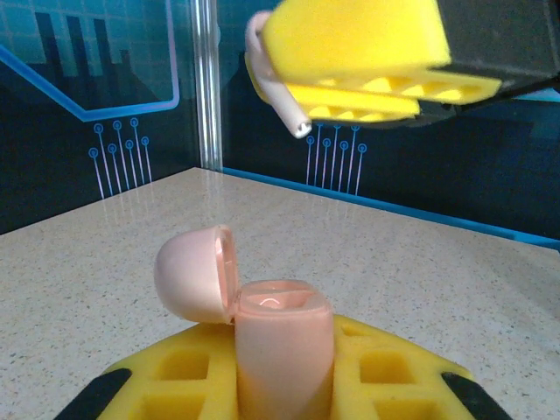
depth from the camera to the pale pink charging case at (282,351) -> 5.9 centimeters
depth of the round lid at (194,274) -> 6.4 centimeters
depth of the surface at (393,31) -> 7.0 centimeters
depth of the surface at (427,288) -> 39.8 centimeters
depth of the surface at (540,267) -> 44.4 centimeters
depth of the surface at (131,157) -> 65.7 centimeters
